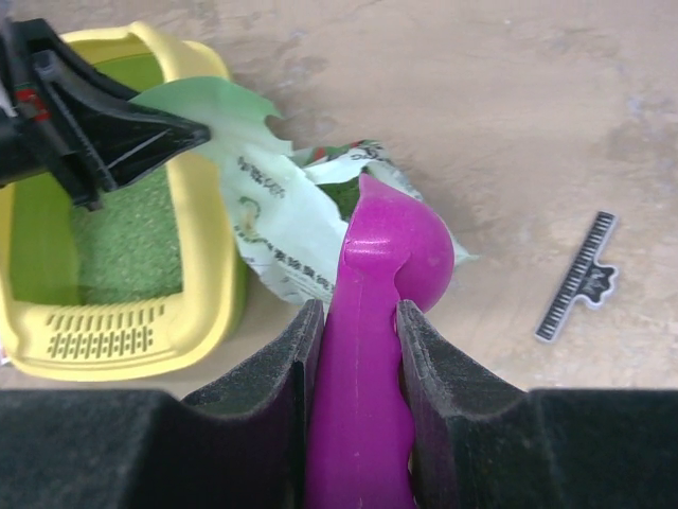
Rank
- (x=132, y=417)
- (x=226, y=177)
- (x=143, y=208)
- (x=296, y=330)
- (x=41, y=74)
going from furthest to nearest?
(x=143, y=208) → (x=226, y=177) → (x=41, y=74) → (x=296, y=330) → (x=132, y=417)

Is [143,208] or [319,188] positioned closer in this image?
[319,188]

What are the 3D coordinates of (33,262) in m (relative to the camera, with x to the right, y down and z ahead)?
(-0.356, 0.009, 0.554)

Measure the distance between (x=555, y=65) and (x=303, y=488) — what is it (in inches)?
21.79

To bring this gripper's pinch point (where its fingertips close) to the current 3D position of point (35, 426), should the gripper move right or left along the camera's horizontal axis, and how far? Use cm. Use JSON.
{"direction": "left", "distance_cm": 2.9}

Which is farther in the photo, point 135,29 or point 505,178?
point 505,178

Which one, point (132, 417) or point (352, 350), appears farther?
point (352, 350)

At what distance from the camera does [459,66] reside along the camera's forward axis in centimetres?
53.3

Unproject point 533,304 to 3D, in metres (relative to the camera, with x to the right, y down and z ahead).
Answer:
(0.202, 0.052, 0.466)

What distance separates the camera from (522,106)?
50.6cm

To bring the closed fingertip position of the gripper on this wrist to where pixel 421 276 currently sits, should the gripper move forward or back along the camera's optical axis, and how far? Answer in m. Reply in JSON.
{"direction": "forward", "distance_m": 0.029}

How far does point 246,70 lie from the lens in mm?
600

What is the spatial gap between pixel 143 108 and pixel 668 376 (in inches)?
20.12

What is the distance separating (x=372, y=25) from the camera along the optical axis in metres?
0.569

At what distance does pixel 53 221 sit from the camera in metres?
0.580

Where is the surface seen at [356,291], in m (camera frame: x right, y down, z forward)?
(0.006, 0.012, 0.149)

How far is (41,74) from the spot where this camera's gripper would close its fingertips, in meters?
0.229

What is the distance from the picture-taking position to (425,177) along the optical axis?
1.699 feet

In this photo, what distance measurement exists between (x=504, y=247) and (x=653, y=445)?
479mm

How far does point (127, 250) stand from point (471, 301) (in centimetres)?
41.2

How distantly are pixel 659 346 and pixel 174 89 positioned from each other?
0.482 m

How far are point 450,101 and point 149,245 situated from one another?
0.394 m

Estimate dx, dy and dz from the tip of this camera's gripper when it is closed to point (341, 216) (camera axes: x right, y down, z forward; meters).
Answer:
(-0.005, -0.043, 0.158)

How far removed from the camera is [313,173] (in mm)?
306

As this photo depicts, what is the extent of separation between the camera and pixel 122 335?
467 millimetres

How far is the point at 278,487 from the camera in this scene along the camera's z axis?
0.067 m

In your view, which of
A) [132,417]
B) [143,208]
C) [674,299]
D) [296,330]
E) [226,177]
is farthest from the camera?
[143,208]
